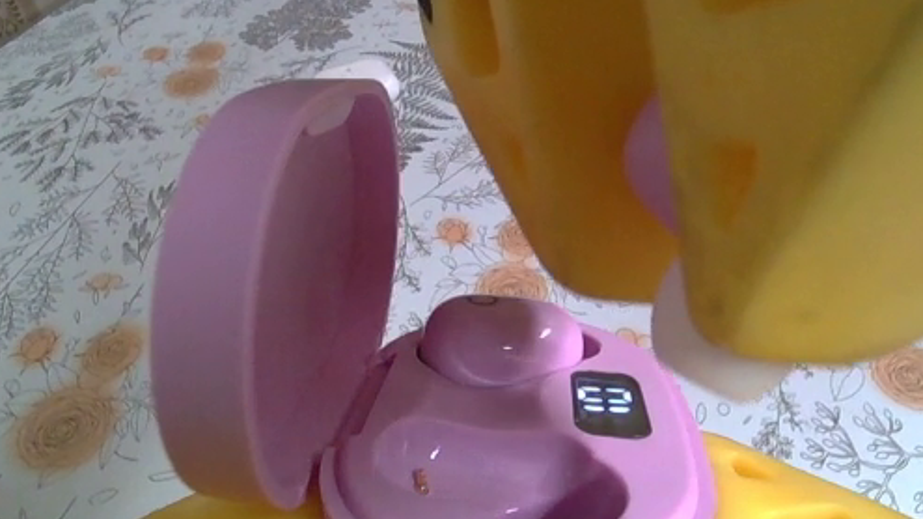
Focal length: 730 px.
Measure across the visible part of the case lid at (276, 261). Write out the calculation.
True span ≈ 3.6 cm
Opposite edges: (242, 498), (302, 82)
Span in pixels = √((302 − 242)² + (498 − 82)²) = 420 px
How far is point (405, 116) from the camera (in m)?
0.50
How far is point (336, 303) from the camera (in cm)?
9.5
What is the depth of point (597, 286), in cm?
6.7
